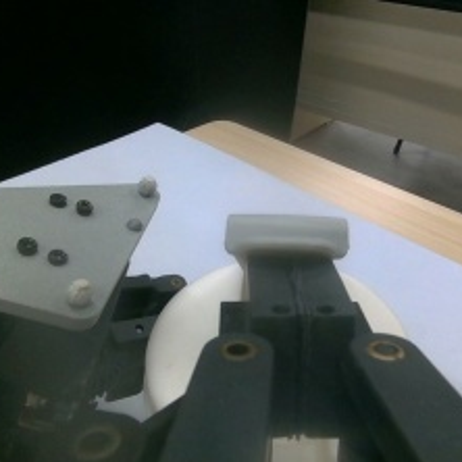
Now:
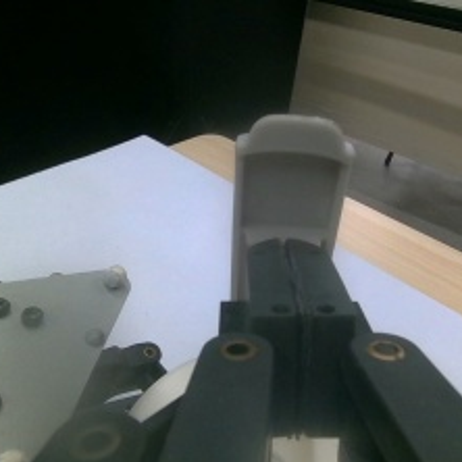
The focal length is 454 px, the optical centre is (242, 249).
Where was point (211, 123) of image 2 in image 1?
[220, 112]
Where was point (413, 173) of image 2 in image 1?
[423, 160]
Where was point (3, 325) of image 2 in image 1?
[63, 212]
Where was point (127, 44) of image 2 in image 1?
[137, 42]
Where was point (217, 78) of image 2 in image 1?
[224, 72]
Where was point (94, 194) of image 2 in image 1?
[115, 175]
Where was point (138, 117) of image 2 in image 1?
[149, 113]
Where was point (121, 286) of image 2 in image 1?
[152, 194]
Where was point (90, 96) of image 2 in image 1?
[103, 94]
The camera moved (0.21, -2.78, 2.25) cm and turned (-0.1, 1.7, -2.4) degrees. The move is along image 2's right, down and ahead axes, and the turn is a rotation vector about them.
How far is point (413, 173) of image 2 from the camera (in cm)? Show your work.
Same point in image 1: (423, 160)
Lens distortion: small
Without the rotation = (423, 160) rotated by (0.1, -1.7, 2.4) degrees = (411, 167)
Parallax in y = 167 - 173 = -6 px, too small to triangulate
Estimated depth: about 178.5 cm
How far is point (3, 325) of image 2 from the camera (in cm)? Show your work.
Same point in image 1: (63, 212)
Lens distortion: small
Without the rotation = (63, 212) rotated by (0.1, -1.7, 2.4) degrees = (49, 203)
Parallax in y = 203 - 325 = -122 px
Pixels from centre = 203 - 249 = -46 px
Depth = (focal length * move down - pixels from centre * move ahead) / parallax = (454 * (-2.78) - (-46) * 2.25) / (-122) = (-1262.12 - (-103.5)) / (-122) = -1158.62 / (-122) = 9.5 cm
